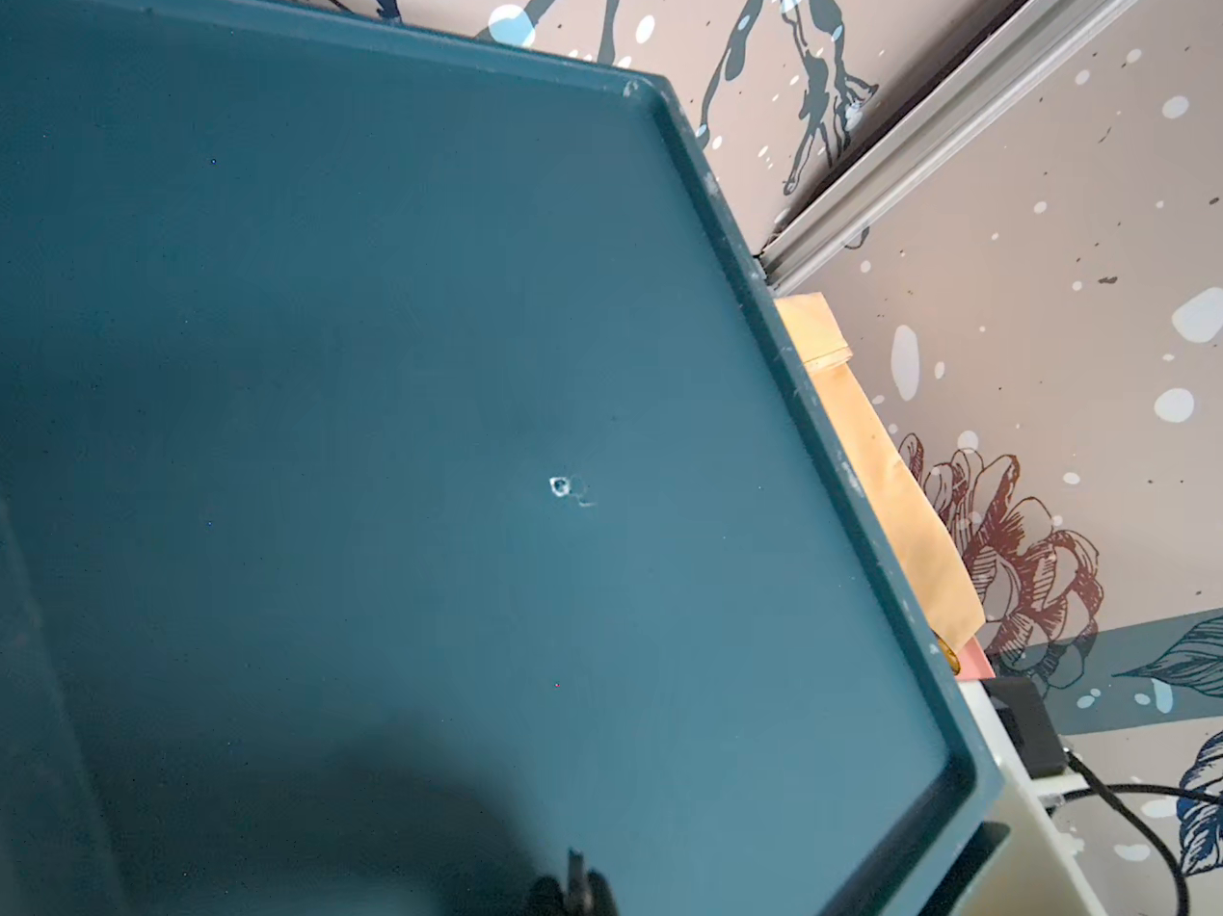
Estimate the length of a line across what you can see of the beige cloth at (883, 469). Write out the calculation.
Physical size ≈ 31.9 cm
Edges: (797, 296), (969, 640)
Size in the image = √((969 − 797)² + (640 − 296)²) = 385 px
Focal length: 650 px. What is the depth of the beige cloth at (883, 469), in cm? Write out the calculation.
Distance from the camera = focal length × physical size / size in the image = 650 × 31.9 / 385 = 53.9 cm
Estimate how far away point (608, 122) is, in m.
0.171
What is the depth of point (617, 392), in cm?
14.1
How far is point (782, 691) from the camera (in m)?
0.139
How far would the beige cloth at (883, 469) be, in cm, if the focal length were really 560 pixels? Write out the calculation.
Distance from the camera = focal length × physical size / size in the image = 560 × 31.9 / 385 = 46.4 cm
